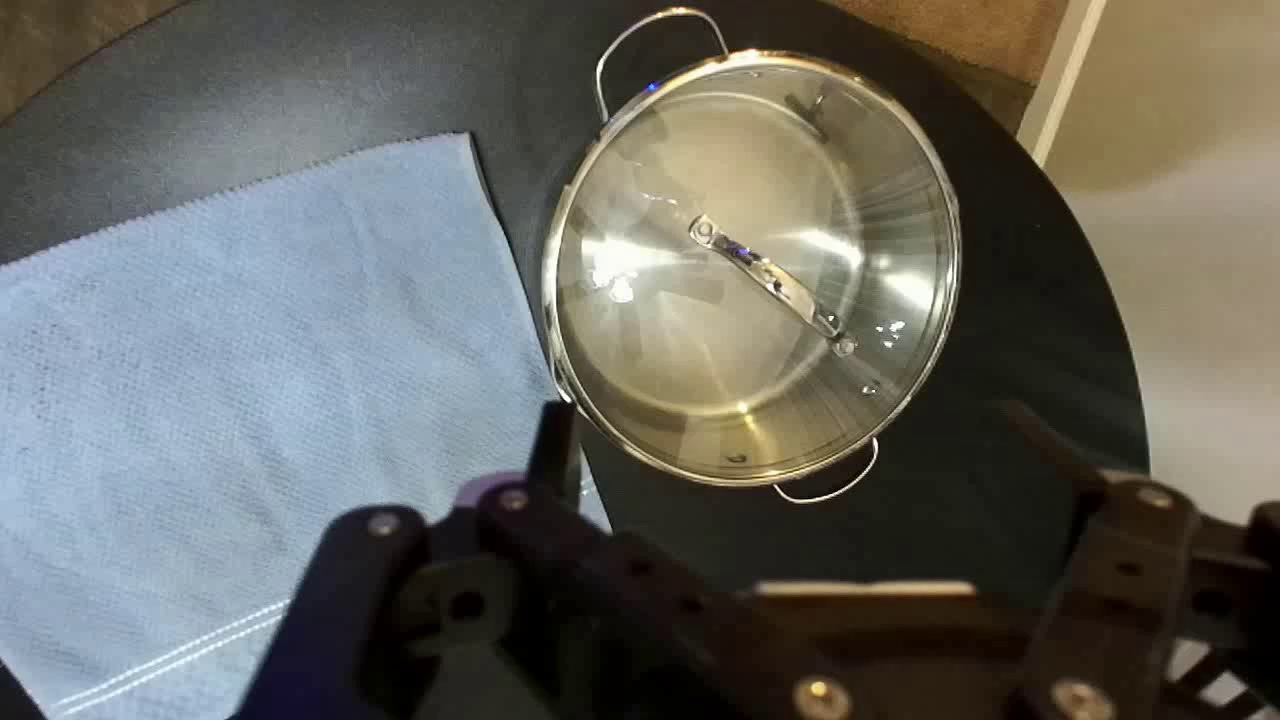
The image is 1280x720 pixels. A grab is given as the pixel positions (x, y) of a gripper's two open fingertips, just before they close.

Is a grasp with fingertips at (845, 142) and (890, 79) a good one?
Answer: Yes

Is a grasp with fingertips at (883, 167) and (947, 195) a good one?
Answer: No

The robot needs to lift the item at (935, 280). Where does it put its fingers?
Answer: [[603, 468], [649, 397]]

